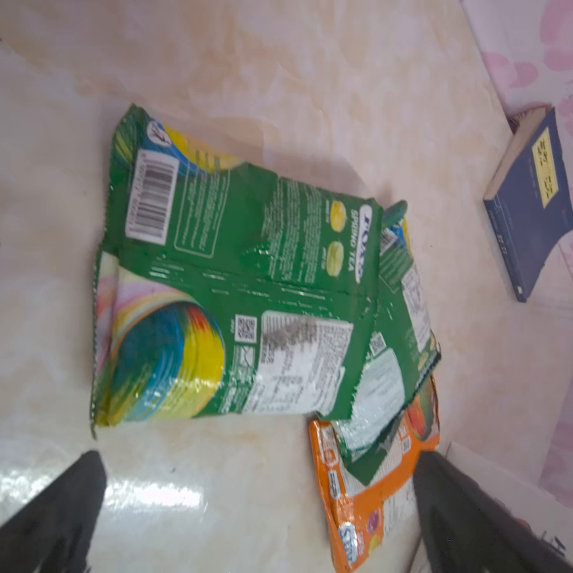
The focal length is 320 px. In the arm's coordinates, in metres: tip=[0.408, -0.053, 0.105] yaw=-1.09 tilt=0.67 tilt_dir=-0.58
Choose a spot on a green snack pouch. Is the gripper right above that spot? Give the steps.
Green snack pouch: pixel (236, 281)
Spot straight below the gripper: (175, 388)
Gap right in the image ≈ 0.033 m
Gap up in the image ≈ 0.042 m
Image right, in the arm's axes = (cos(yaw), sin(yaw)) = (cos(-1.09), sin(-1.09)) = (0.462, -0.887)
Image up, in the arm's axes = (-sin(yaw), cos(yaw)) = (0.887, 0.462)
Move = gap right · image right + gap up · image up = 0.033 · (0.462, -0.887) + 0.042 · (0.887, 0.462) = (0.053, -0.010) m
Target = tip + move = (0.408, -0.053) + (0.053, -0.010) = (0.461, -0.063) m
Length of the move = √(0.053² + (-0.010)²) = 0.054 m
Lined up (within 0.02 m)? 0.054 ≥ 0.02, so no
